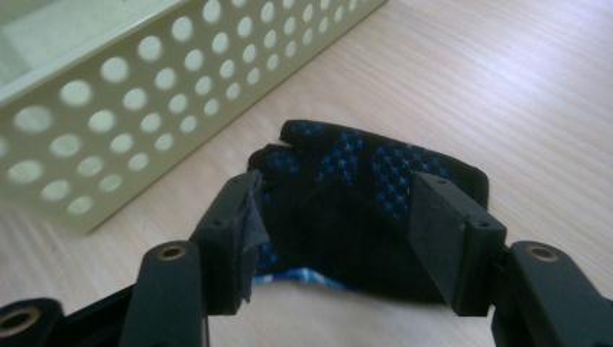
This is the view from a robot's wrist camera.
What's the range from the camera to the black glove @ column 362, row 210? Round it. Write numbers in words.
fourteen centimetres
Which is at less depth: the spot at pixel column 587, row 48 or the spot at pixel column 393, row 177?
the spot at pixel column 393, row 177
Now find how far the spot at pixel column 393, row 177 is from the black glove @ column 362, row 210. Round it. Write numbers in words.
two centimetres
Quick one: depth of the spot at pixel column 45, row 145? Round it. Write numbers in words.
eleven centimetres
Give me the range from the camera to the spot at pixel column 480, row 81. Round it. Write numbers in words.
twenty centimetres
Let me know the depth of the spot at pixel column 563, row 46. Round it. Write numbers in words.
twenty-one centimetres
